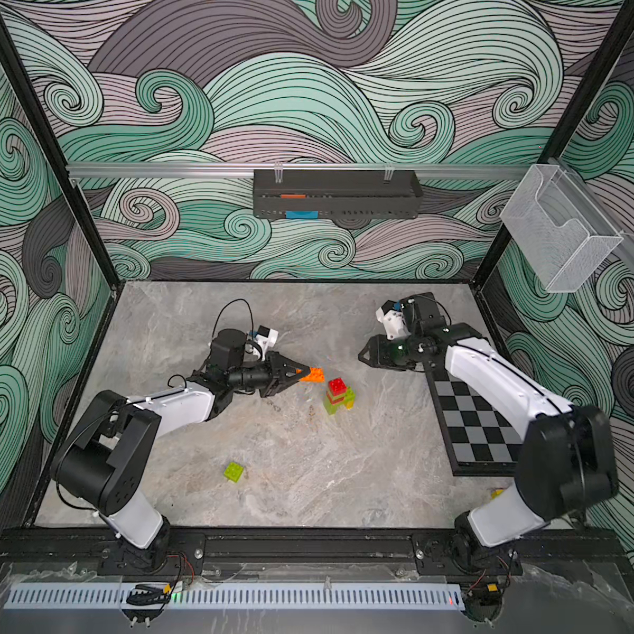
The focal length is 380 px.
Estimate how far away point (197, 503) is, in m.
0.814
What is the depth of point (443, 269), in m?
1.249
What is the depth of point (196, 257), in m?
1.235
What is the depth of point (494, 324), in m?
1.193
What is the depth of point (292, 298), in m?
1.194
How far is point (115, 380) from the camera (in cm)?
100.8
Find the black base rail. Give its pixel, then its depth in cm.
(565, 553), 76.0 cm
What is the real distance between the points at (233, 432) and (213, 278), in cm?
53.3
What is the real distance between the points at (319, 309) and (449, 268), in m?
0.454
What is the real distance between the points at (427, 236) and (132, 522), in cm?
102.8
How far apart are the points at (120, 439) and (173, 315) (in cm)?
67.0
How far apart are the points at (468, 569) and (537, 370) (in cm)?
54.6
